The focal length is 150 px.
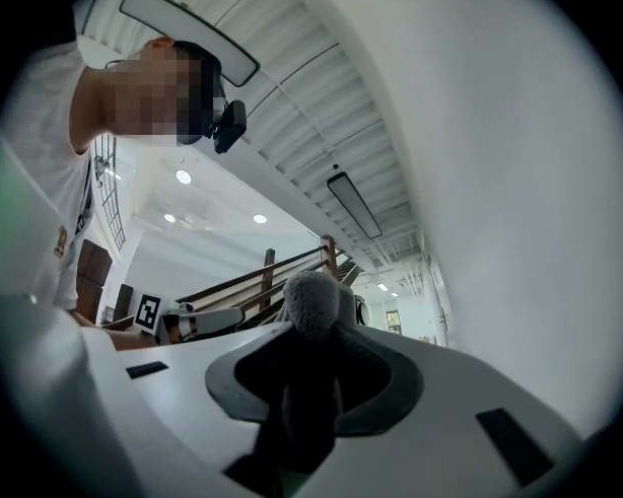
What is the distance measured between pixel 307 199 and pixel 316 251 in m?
0.714

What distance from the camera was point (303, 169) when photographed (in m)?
1.630

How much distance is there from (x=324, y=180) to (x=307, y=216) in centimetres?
52.4

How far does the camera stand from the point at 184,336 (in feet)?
0.569

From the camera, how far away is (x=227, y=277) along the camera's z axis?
2.492 metres

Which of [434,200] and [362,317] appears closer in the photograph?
[434,200]

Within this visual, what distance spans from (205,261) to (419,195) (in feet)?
9.959

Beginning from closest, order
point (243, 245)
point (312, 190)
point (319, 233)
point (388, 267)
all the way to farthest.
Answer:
point (312, 190) → point (319, 233) → point (243, 245) → point (388, 267)

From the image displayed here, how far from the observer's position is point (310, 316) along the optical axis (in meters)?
0.094

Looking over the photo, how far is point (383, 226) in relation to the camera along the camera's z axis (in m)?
2.373

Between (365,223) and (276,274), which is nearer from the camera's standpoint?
(365,223)

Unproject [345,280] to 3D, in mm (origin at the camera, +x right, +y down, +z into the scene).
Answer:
(612, 569, 2689)

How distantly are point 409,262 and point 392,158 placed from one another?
257.8 centimetres

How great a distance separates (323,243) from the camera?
237.2 cm

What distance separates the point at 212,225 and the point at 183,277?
104.2 cm

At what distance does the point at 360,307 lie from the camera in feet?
10.199

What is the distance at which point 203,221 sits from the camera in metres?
2.372

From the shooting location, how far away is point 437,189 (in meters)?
0.663

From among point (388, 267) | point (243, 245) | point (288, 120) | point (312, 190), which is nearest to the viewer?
point (288, 120)

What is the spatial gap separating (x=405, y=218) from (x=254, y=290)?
9.672 feet

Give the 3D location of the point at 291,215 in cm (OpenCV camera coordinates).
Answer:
(-26.4, -44.7, 200.0)

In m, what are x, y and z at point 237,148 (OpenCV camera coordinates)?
(-0.705, -0.958, 1.220)

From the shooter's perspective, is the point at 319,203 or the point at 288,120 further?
the point at 319,203
